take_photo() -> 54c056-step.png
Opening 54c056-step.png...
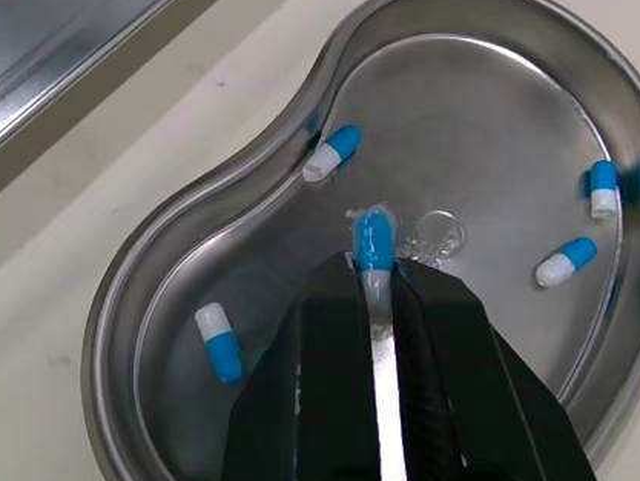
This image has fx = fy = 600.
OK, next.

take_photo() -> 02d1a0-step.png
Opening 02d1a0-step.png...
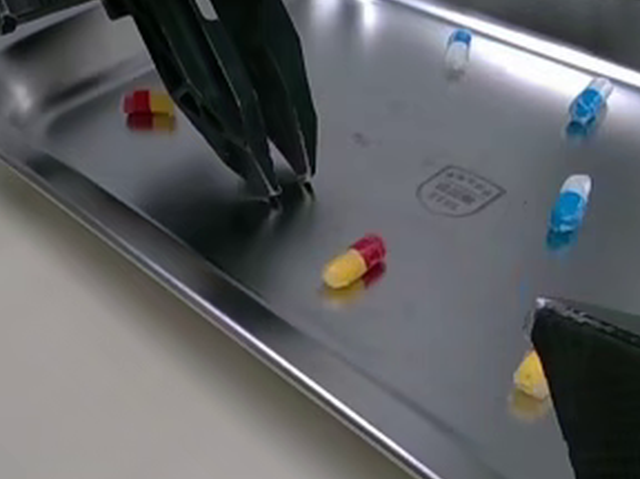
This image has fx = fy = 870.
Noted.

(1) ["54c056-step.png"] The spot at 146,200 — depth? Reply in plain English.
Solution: 17.2 centimetres from the camera.
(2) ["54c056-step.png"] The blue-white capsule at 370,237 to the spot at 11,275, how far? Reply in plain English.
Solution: Straight line: 10.6 centimetres.
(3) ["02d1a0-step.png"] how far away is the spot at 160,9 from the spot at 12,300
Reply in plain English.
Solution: It's about 9.2 centimetres.
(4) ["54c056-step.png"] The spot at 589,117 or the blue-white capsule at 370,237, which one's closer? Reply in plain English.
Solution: The blue-white capsule at 370,237 is nearer the lens.
